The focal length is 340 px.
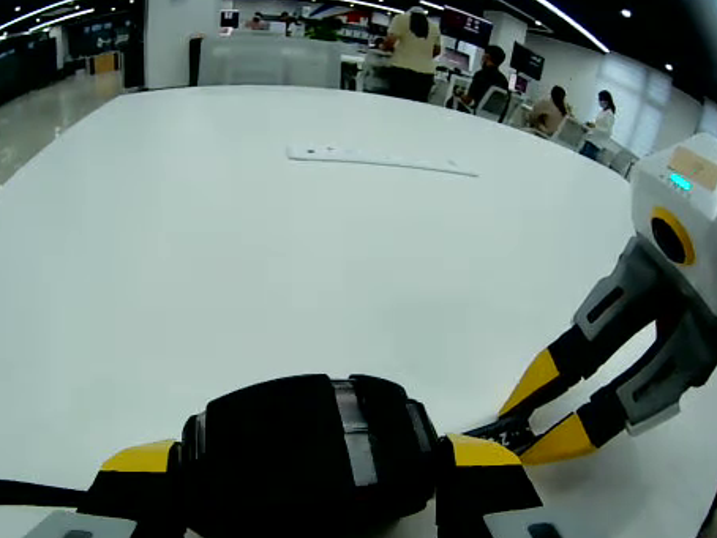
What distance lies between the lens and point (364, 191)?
36.8cm

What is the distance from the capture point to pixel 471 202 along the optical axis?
1.341ft

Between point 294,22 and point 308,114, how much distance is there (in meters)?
5.872

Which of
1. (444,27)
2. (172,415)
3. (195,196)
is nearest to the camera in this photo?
(172,415)

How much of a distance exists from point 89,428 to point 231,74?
1.101m

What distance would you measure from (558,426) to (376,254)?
0.191 m

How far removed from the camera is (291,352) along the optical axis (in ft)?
0.619

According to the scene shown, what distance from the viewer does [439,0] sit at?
466.5 cm

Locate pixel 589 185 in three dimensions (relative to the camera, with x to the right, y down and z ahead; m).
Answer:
(0.626, -0.225, 0.723)

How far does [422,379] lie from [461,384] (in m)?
0.027

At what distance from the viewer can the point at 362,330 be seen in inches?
8.40

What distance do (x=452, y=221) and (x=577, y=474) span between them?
0.902ft

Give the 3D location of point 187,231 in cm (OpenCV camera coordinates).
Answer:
(-14.5, -3.3, 25.8)

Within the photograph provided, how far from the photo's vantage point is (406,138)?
0.583 m

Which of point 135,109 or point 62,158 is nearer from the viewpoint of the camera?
point 62,158

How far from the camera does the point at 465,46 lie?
3.804 m

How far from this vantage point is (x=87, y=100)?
3076 millimetres

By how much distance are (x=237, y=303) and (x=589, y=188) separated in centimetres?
85.7

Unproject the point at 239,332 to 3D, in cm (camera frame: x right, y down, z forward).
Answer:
(-7.2, 3.9, 19.2)

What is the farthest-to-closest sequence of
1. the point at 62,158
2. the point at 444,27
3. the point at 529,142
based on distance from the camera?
the point at 444,27 → the point at 529,142 → the point at 62,158

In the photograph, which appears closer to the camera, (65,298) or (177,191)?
(65,298)

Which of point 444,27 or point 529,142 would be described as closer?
point 529,142

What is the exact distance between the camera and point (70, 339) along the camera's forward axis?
15.2cm
